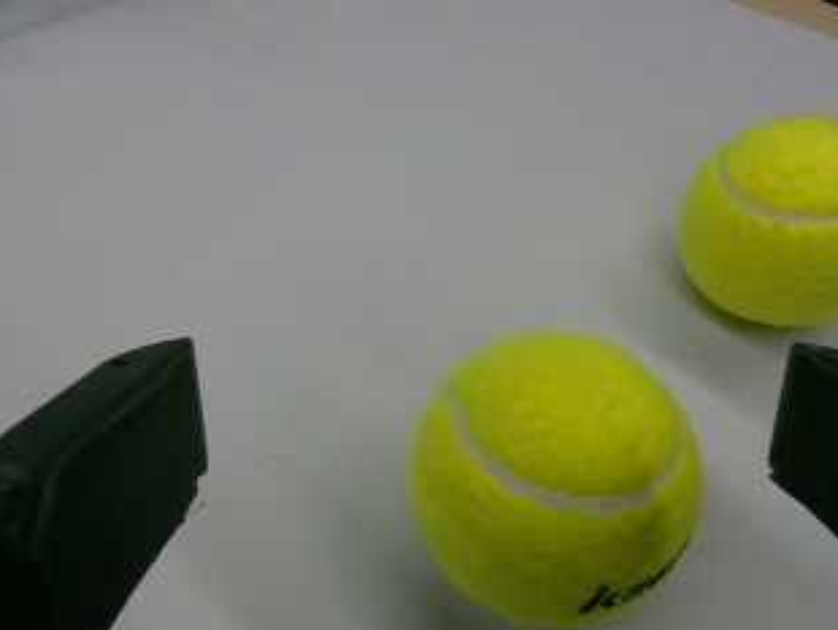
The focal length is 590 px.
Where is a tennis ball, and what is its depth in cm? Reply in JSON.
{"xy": [555, 466], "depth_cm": 10.9}
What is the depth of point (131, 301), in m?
0.204
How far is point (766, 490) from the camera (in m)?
0.172
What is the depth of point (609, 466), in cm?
10.9
